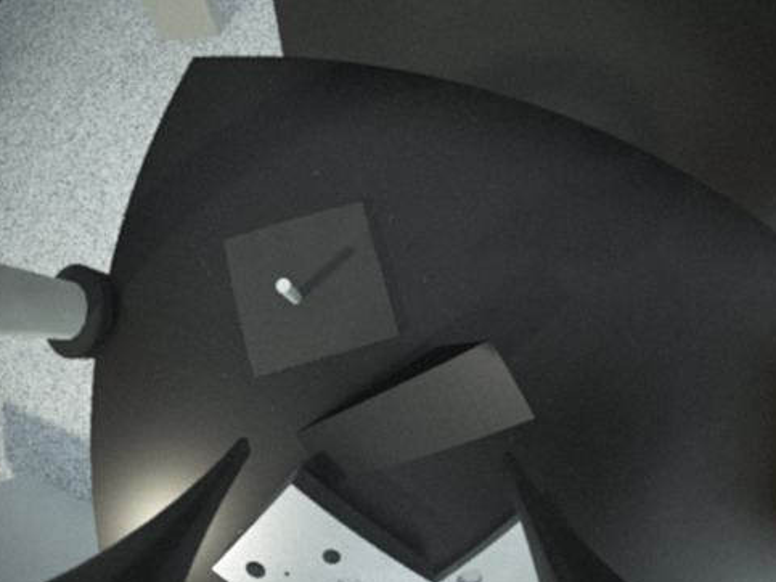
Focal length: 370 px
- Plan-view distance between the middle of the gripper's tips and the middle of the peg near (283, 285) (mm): 93
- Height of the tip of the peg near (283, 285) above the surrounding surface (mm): 55
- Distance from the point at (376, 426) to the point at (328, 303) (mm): 104
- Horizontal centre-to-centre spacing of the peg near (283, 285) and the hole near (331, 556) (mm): 199
